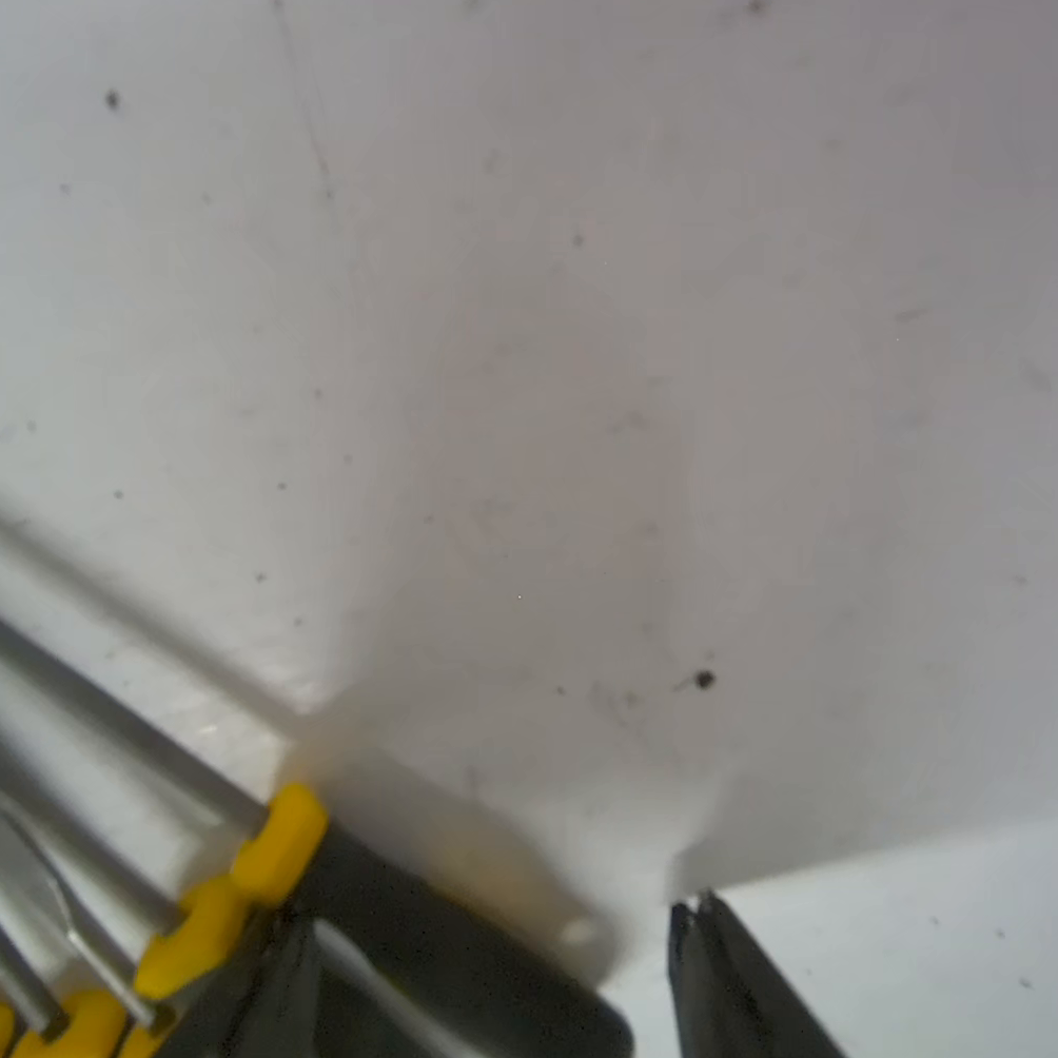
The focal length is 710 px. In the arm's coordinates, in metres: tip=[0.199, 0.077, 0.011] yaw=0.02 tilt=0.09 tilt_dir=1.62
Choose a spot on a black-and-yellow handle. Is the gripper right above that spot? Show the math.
Black-and-yellow handle: pixel (468, 973)
Where the gripper would land: (485, 882)
Offset right in the picture ≈ -0.002 m
Offset up in the picture ≈ -0.009 m
Picture right, in the arm's axes = (cos(yaw), sin(yaw)) = (cos(0.02), sin(0.02)) = (1.000, 0.020)
Picture up, in the arm's axes = (-sin(yaw), cos(yaw)) = (-0.020, 1.000)
Move = offset right × picture right + offset up × picture up = -0.002 × (1.000, 0.020) + (-0.009) × (-0.020, 1.000) = (-0.002, -0.009) m
Target = tip + move = (0.199, 0.077) + (-0.002, -0.009) = (0.197, 0.068) m
Length of the move = √((-0.002)² + (-0.009)²) = 0.009 m
Lined up (within 0.02 m)? 0.009 < 0.02, so yes
